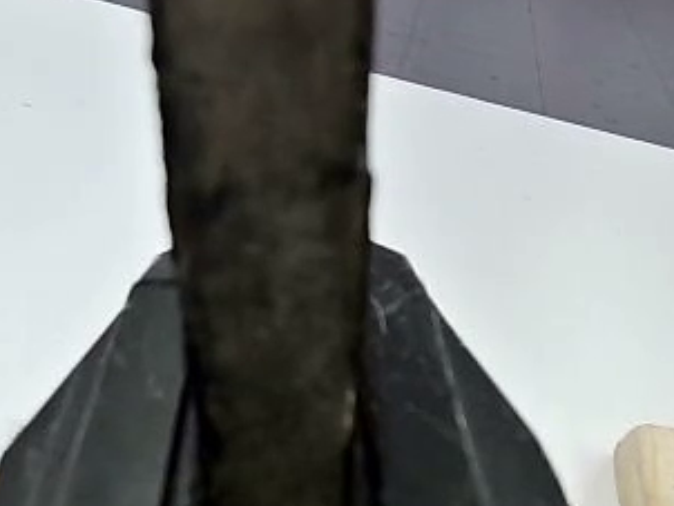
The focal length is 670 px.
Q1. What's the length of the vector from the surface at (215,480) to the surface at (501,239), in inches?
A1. 8.9 inches

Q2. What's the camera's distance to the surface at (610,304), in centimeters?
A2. 25.5 centimeters

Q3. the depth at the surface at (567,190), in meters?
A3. 0.314 meters

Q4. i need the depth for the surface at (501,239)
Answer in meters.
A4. 0.274 meters

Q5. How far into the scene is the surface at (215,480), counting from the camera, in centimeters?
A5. 6.3 centimeters

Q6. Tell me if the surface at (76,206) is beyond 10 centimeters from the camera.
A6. Yes

